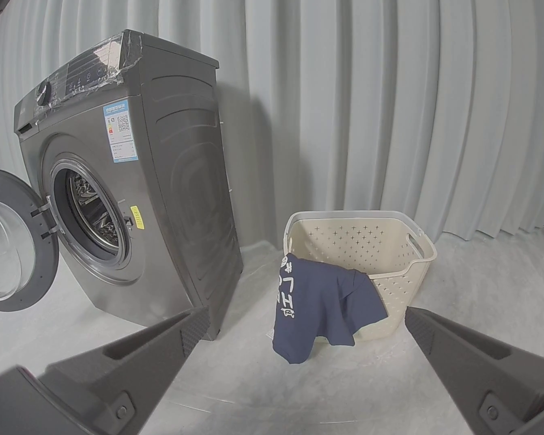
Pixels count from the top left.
- Okay, point column 312, row 299 versus point column 289, row 38: which one's closer to the camera?
[1] point column 289, row 38
[2] point column 312, row 299
- 2
- does point column 299, row 132 sit closer to the lens than point column 391, row 324 does
[1] No
[2] Yes
- 1
- From the camera's point of view, which is nearer: point column 174, row 310 or point column 423, row 212?
[1] point column 423, row 212
[2] point column 174, row 310
- 2
